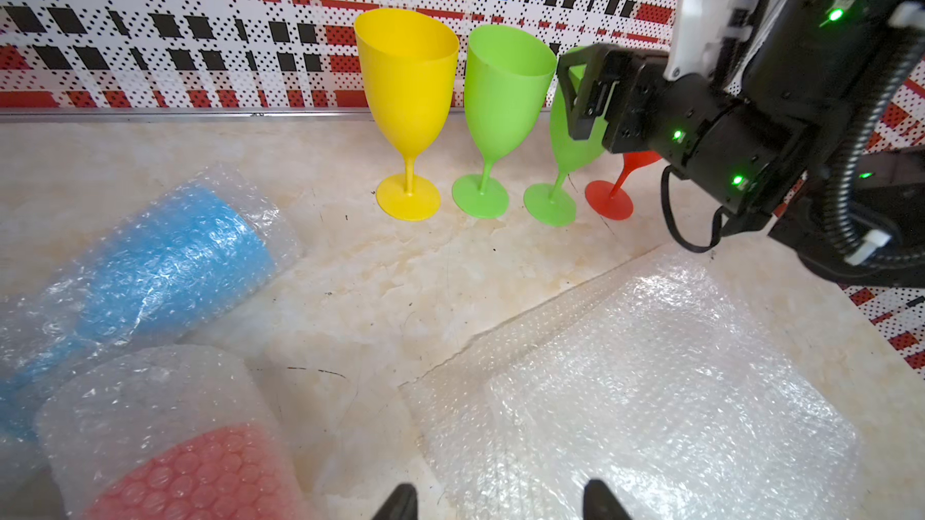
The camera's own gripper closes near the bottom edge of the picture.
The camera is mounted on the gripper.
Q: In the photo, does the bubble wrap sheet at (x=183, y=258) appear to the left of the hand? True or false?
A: True.
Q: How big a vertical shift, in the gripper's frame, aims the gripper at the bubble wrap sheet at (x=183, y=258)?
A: Around 0.005 m up, I think.
